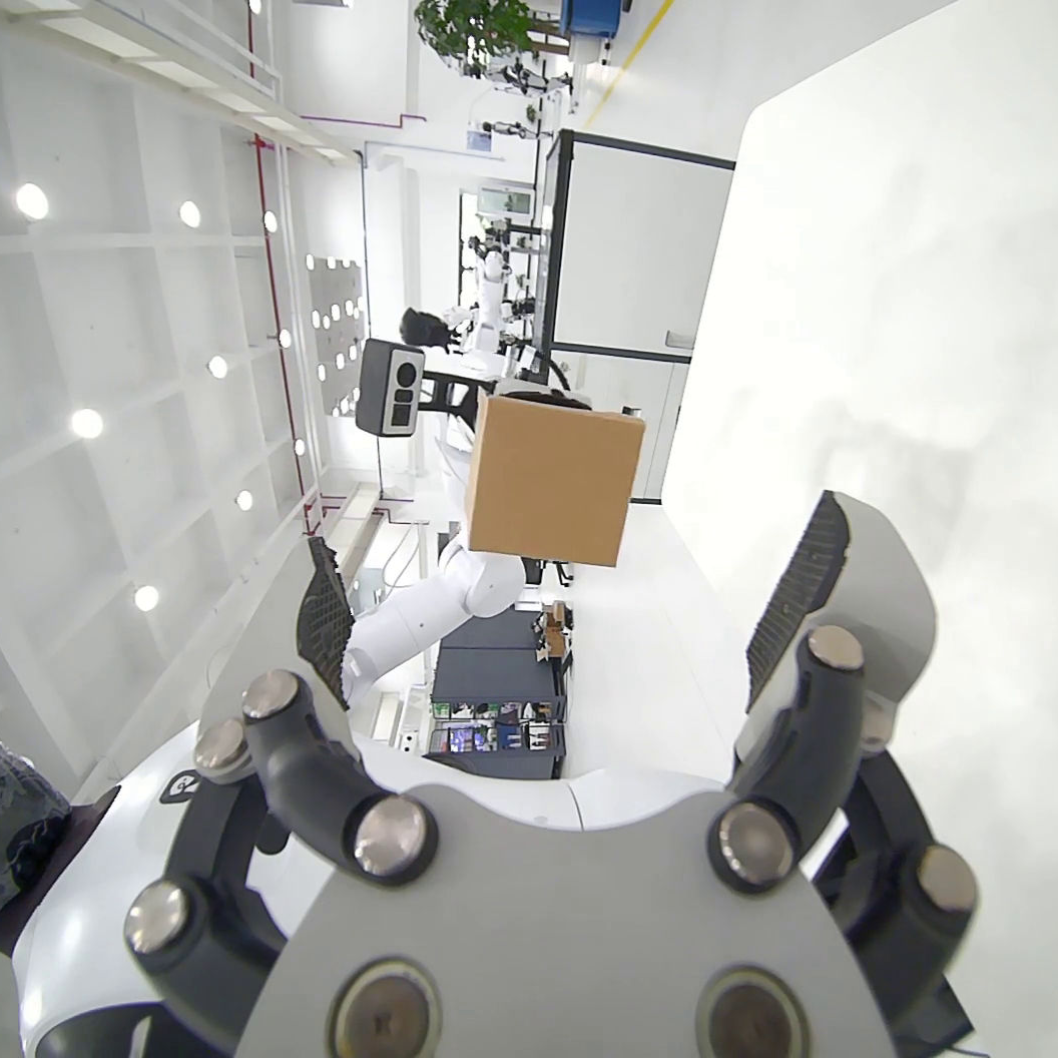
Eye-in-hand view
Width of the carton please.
8.6 cm.
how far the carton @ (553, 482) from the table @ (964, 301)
31.2 cm.
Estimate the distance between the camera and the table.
31.6 cm.
